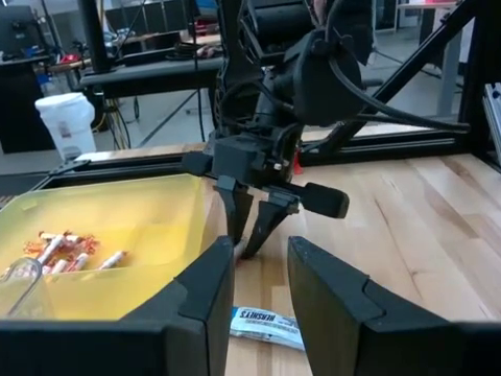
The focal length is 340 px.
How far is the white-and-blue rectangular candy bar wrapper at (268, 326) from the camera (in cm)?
28.7
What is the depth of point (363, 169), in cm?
52.7
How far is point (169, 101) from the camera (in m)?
4.850
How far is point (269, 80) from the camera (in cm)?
32.7
